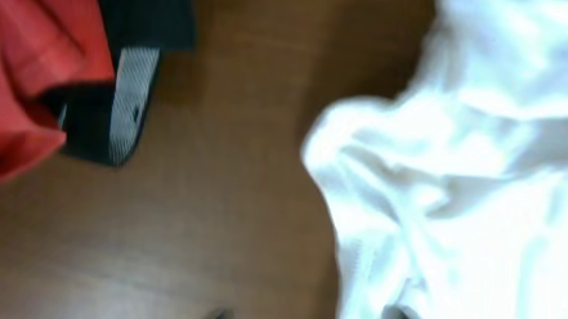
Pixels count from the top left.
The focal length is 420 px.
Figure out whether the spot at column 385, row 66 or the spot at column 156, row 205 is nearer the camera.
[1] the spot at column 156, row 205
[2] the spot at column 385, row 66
2
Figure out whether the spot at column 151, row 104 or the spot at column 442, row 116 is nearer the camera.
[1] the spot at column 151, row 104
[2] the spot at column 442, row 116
2
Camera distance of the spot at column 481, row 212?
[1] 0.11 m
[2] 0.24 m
2
